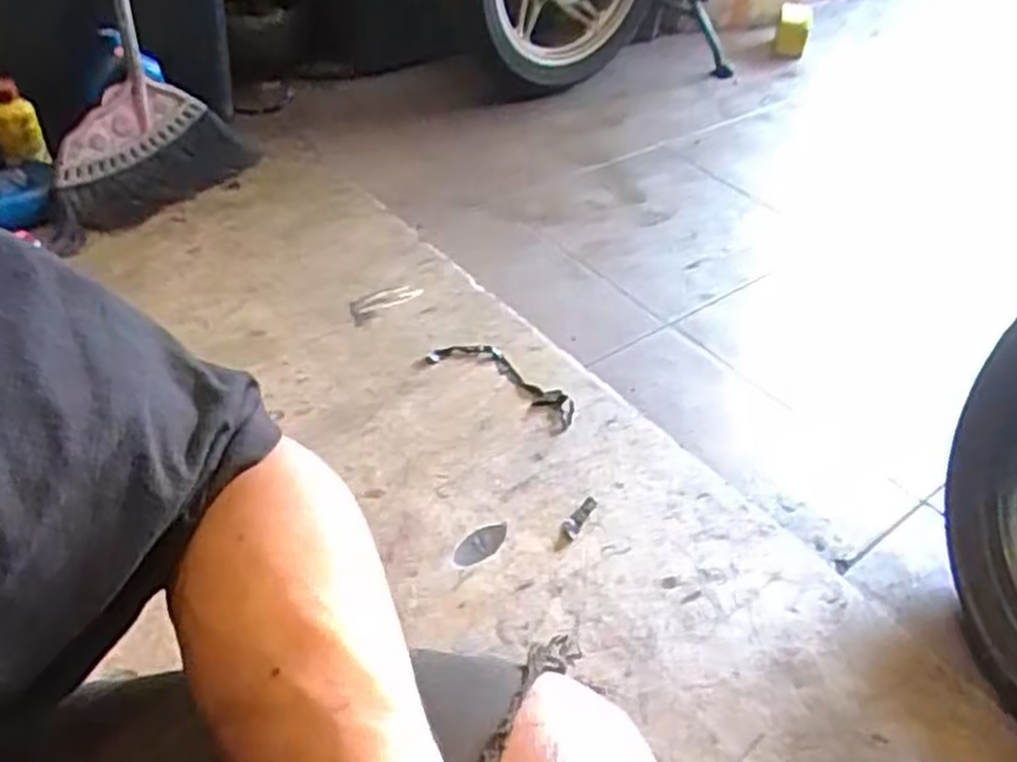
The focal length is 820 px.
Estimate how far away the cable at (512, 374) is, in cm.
102.8
